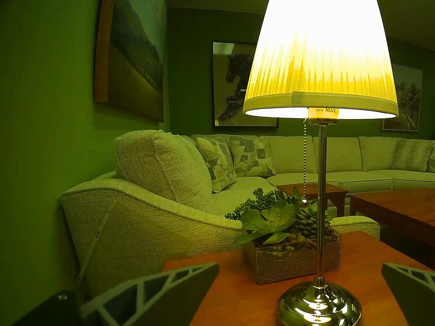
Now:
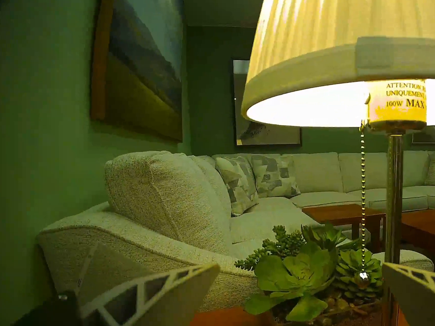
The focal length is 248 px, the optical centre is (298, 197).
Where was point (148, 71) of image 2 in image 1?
[138, 56]
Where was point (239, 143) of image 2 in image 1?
[217, 124]
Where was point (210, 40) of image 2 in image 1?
[191, 22]
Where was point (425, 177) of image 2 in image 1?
[393, 162]
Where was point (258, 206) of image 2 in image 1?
[236, 184]
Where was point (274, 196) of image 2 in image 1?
[251, 175]
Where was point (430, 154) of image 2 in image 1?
[398, 140]
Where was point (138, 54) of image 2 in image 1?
[130, 41]
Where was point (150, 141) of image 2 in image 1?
[137, 121]
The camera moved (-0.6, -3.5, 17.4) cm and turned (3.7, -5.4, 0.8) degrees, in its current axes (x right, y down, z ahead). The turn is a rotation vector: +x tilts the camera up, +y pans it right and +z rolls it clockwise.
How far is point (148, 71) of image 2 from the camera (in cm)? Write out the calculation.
Match in image 1: (138, 56)
Lens distortion: too large to triangulate
Estimated depth ~ 109.7 cm
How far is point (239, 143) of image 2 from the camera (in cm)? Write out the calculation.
Match in image 1: (217, 124)
Lens distortion: small
Corrected for the turn = (217, 124) rotated by (-3.7, 5.4, -0.8) degrees = (242, 144)
Shift in x = 242 - 239 = 3 px, too small to triangulate
Estimated depth ~ 273.1 cm
